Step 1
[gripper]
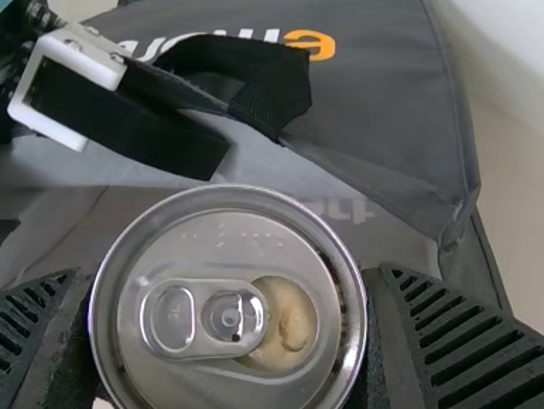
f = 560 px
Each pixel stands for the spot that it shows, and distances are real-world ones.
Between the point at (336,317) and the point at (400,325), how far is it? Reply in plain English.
Somewhere around 0.6 inches.
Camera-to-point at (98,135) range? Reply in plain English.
Approximately 9.3 inches.
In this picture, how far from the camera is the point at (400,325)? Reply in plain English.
Somewhere near 3.7 inches.
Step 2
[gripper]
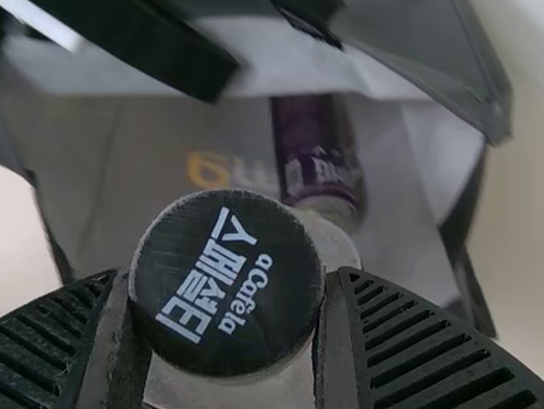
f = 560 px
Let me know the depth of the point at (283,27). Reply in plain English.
10.1 inches from the camera.
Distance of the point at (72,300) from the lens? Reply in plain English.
The depth is 4.1 inches.
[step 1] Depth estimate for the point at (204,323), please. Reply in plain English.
Approximately 4.1 inches.
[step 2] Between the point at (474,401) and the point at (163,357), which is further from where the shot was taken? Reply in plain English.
Probably the point at (163,357).
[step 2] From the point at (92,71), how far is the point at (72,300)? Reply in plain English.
That's roughly 6.5 inches.
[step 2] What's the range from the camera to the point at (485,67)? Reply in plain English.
About 9.6 inches from the camera.
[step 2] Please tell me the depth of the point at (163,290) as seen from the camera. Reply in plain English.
The camera is 4.2 inches from the point at (163,290).
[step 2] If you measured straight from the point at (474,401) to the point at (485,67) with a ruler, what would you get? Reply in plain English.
Somewhere around 7.9 inches.
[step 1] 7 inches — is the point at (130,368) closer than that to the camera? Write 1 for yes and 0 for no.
1
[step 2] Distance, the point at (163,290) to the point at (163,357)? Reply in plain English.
Roughly 0.5 inches.
